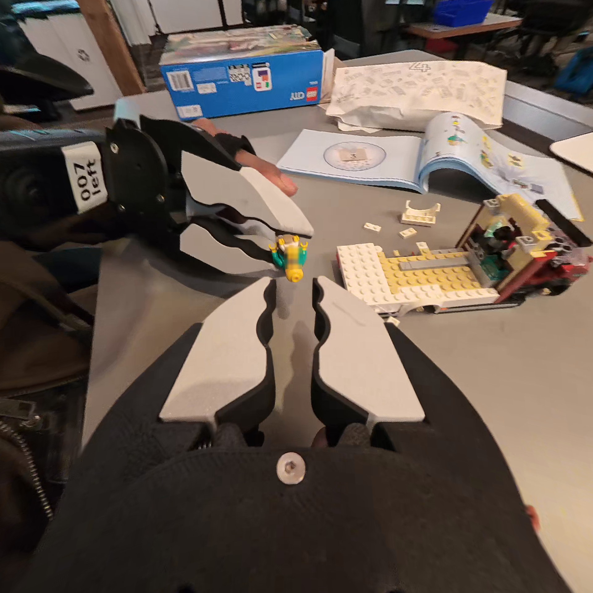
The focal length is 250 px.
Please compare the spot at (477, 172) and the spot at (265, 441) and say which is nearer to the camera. The spot at (265, 441) is closer to the camera.
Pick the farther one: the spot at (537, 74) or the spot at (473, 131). That's the spot at (537, 74).
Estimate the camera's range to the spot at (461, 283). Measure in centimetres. It's 19.7 centimeters away.
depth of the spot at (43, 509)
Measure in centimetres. 14.0 centimeters.
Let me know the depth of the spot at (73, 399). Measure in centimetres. Estimated at 18.0 centimeters.
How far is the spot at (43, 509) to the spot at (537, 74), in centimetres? Straight line: 494.8 centimeters.
